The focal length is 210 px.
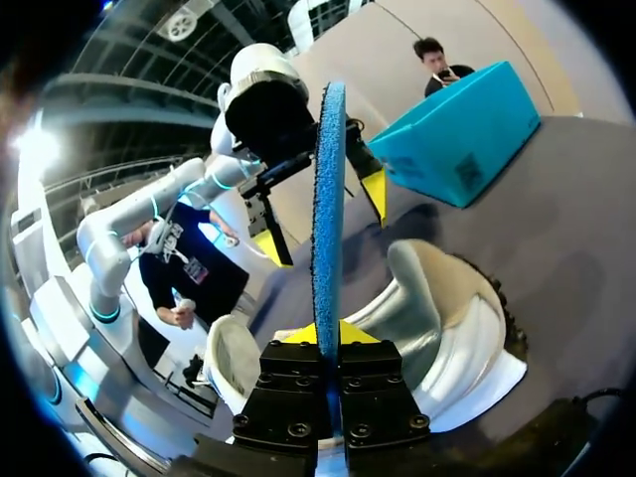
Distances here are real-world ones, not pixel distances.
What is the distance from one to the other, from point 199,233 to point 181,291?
0.972 feet

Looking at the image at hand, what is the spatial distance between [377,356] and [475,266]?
173 mm

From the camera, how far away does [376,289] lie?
0.291 metres

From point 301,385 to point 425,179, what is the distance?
0.346m

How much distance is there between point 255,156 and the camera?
190 mm

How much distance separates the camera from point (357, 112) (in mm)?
1497

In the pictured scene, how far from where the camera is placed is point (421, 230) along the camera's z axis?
0.311 metres

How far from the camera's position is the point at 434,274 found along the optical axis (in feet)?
0.328

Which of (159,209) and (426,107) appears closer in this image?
(159,209)

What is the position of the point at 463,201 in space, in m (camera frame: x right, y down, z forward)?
(0.190, -0.062, 0.256)

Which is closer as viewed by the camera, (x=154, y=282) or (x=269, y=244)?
(x=269, y=244)

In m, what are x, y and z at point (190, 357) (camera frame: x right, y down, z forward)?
(-1.987, 1.582, 2.116)

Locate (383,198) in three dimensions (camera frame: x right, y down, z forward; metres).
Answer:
(0.038, -0.034, 0.150)

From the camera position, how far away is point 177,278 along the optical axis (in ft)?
2.485

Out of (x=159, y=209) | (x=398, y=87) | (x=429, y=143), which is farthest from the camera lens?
(x=398, y=87)

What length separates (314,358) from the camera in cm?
7.4

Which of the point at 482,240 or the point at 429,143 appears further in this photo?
the point at 429,143

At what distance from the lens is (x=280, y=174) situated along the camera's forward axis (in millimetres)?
198

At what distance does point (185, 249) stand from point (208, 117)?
5473 mm

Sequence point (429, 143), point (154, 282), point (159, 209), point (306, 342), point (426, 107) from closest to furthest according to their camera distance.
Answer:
1. point (306, 342)
2. point (429, 143)
3. point (159, 209)
4. point (426, 107)
5. point (154, 282)

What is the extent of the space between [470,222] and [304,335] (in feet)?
0.823

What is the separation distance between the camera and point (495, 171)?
23.6cm

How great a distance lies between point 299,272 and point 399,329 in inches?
20.62
